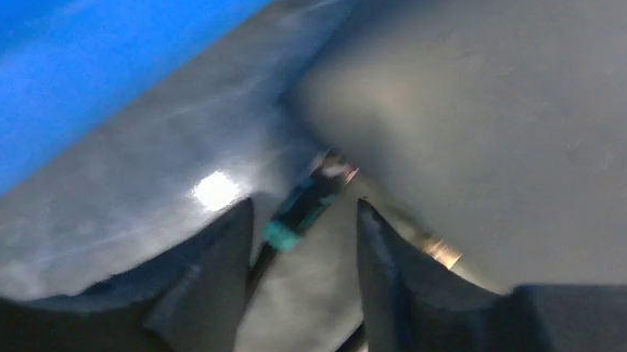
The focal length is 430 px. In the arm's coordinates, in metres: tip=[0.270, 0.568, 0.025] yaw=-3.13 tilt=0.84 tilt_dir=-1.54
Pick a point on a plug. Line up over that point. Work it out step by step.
Plug: at (305, 203)
Where the gripper would land: (310, 191)
Offset right in the picture ≈ -0.002 m
Offset up in the picture ≈ -0.003 m
Picture right, in the arm's axes = (cos(yaw), sin(yaw)) = (cos(-3.13), sin(-3.13)) = (-1.000, -0.012)
Picture up, in the arm's axes = (-sin(yaw), cos(yaw)) = (0.012, -1.000)
Move = offset right × picture right + offset up × picture up = -0.002 × (-1.000, -0.012) + (-0.003) × (0.012, -1.000) = (0.002, 0.003) m
Target = tip + move = (0.270, 0.568) + (0.002, 0.003) = (0.272, 0.571) m
Length of the move = √(0.002² + 0.003²) = 0.004 m
Lined up already (within 0.02 m)? 0.004 < 0.02, so yes
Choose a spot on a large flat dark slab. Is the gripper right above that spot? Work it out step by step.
Large flat dark slab: at (491, 98)
Where the gripper would land: (310, 191)
Offset right in the picture ≈ 0.062 m
Offset up in the picture ≈ 0.033 m
Picture right, in the arm's axes = (cos(yaw), sin(yaw)) = (cos(-3.13), sin(-3.13)) = (-1.000, -0.012)
Picture up, in the arm's axes = (-sin(yaw), cos(yaw)) = (0.012, -1.000)
Move = offset right × picture right + offset up × picture up = 0.062 × (-1.000, -0.012) + 0.033 × (0.012, -1.000) = (-0.062, -0.034) m
Target = tip + move = (0.270, 0.568) + (-0.062, -0.034) = (0.208, 0.534) m
Length of the move = √((-0.062)² + (-0.034)²) = 0.071 m
Lined up (within 0.02 m)? 0.071 ≥ 0.02, so no
